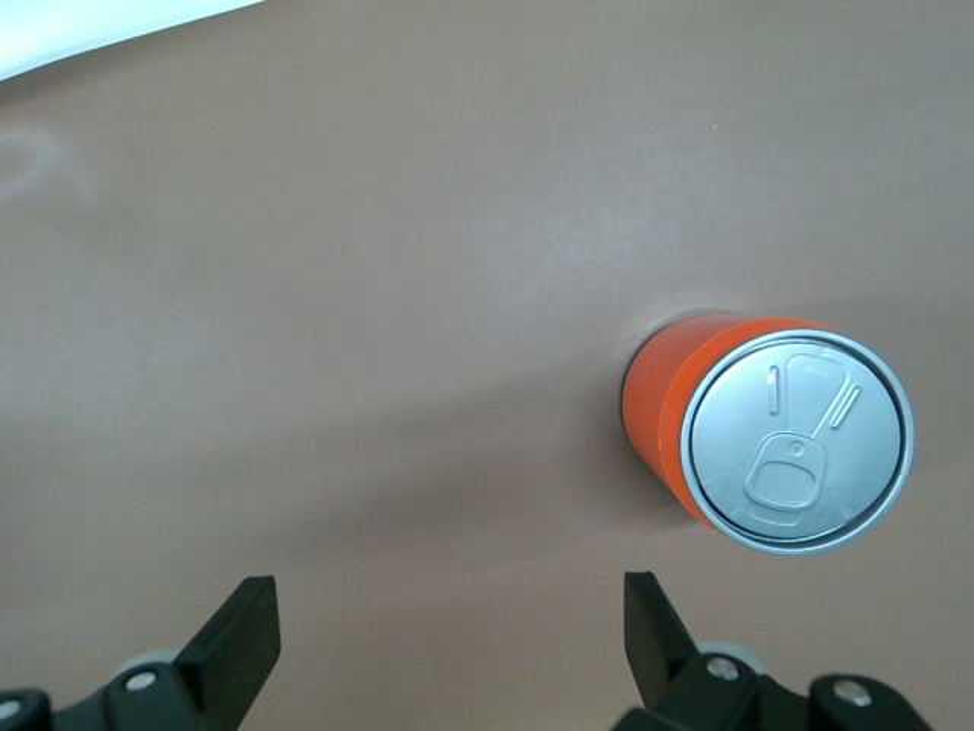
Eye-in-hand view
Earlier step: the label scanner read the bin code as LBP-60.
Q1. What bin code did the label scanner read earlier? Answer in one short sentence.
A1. The label scanner read the bin code LBP-60.

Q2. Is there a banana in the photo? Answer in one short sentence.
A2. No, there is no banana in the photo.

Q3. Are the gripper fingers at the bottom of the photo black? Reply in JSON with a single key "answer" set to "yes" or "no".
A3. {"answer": "yes"}

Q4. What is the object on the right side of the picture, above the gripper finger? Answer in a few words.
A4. An orange drink can

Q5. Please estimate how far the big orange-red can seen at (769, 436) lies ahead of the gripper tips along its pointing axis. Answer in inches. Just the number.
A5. 10.1

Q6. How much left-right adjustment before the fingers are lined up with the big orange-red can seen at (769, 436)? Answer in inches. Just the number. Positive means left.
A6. -8.4

